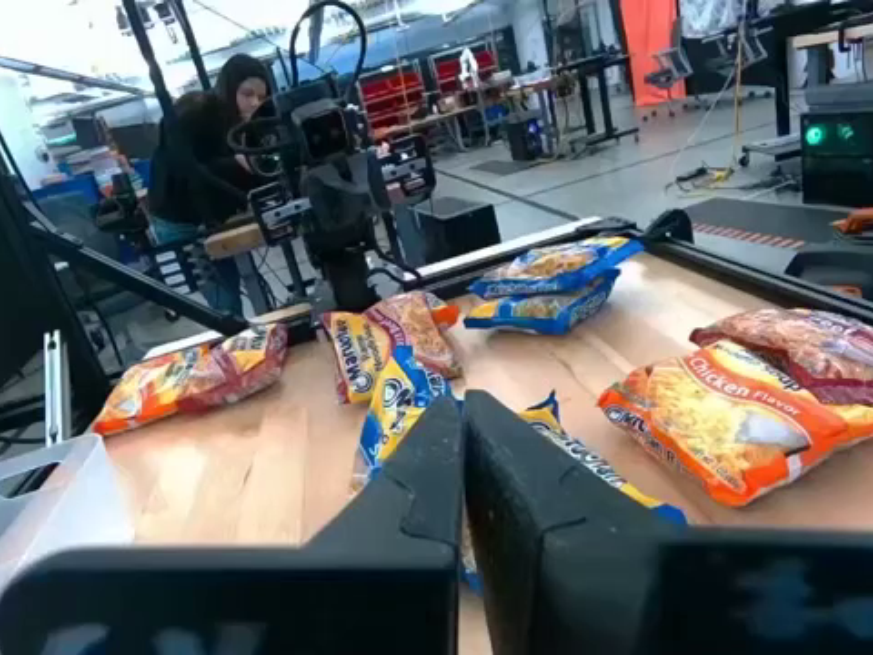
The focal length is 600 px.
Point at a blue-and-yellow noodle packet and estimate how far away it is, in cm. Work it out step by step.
Pixel: (555, 270)
Edges: (469, 286), (635, 254)
Apparent span = √((635 - 469)² + (286 - 254)²) = 169 px
Physical span ≈ 17.0 cm
Depth = focal length · physical span / apparent span = 600 · 17.0 / 169 = 60.4 cm
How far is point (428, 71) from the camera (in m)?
4.911
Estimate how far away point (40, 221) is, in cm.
69.0
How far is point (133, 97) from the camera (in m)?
4.311
